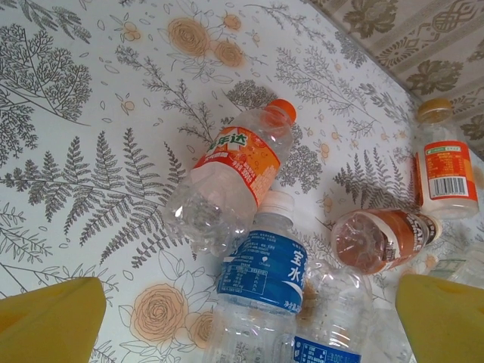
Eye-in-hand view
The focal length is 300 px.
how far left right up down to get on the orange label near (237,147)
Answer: 7mm left, 2mm up
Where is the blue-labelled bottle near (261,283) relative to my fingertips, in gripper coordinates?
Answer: 9mm right, 71mm down, 73mm forward
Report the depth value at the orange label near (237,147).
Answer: Approx. 211mm
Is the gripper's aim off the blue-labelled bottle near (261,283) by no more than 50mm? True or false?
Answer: False
